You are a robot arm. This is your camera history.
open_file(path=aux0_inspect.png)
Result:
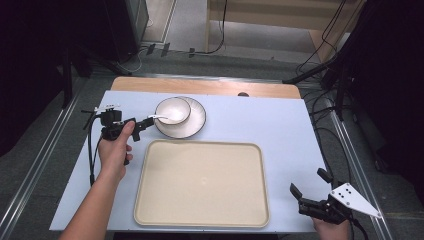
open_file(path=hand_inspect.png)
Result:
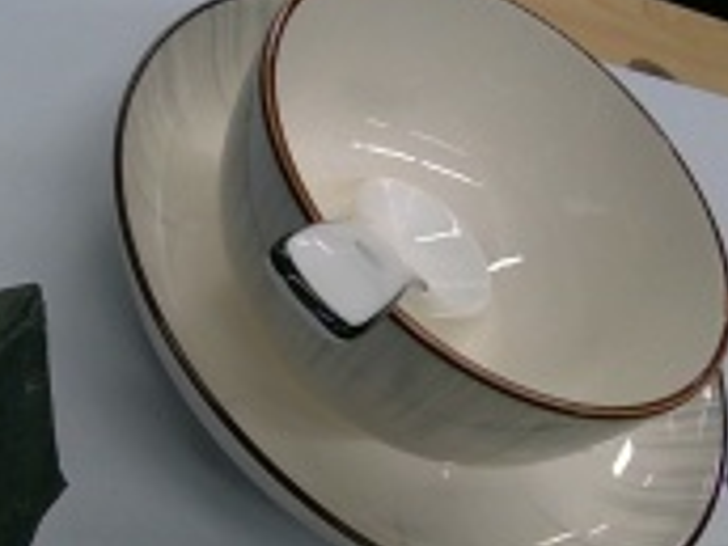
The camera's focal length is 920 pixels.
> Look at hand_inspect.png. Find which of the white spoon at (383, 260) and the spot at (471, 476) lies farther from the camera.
the spot at (471, 476)
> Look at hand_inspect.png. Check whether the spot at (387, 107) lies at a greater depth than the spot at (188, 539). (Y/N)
Y
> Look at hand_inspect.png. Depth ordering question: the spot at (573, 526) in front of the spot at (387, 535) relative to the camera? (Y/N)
N
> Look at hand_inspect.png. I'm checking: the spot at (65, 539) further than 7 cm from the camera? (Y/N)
Y
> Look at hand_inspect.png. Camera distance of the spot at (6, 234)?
approx. 20.6 cm
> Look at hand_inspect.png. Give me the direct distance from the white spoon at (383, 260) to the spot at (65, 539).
approx. 8.9 cm
